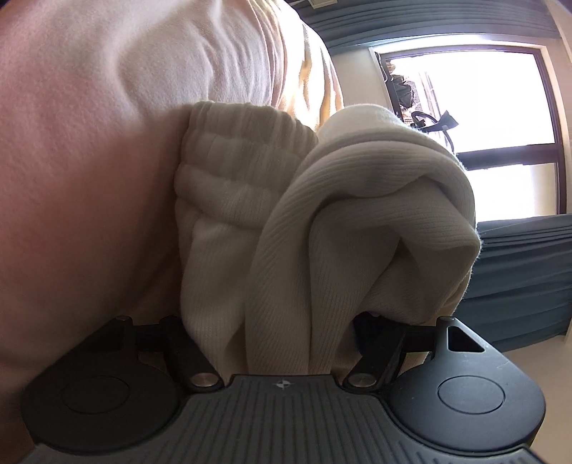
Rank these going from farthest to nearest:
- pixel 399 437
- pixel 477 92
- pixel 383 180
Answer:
pixel 477 92 → pixel 383 180 → pixel 399 437

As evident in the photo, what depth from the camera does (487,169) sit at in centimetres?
138.3

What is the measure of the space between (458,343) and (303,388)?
0.060 metres

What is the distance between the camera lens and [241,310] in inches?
3.30

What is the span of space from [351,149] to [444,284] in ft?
0.172

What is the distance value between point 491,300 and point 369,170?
2.099 m

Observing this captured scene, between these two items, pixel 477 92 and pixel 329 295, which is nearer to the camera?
pixel 329 295

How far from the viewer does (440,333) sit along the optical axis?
76mm

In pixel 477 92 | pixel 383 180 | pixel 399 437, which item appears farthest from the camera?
pixel 477 92

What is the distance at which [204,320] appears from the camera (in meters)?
0.080

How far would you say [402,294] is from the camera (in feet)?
0.274

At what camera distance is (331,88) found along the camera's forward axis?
0.343 m

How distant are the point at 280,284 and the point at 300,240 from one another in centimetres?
1.4

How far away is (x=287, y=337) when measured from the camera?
3.14 inches

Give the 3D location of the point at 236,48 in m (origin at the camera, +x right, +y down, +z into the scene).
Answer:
(-0.026, -0.106, 0.120)

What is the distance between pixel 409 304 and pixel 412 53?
1.895 meters

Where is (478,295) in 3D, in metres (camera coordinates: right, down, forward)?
(1.369, 0.396, 1.480)

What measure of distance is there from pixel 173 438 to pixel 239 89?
145mm

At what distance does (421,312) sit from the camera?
0.083m

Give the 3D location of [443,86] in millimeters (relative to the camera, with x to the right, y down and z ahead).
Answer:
(1072, -1023, 1340)

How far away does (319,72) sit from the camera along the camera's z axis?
307 mm

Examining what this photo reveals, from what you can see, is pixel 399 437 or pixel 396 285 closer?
pixel 399 437

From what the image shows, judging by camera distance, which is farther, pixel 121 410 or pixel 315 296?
pixel 315 296
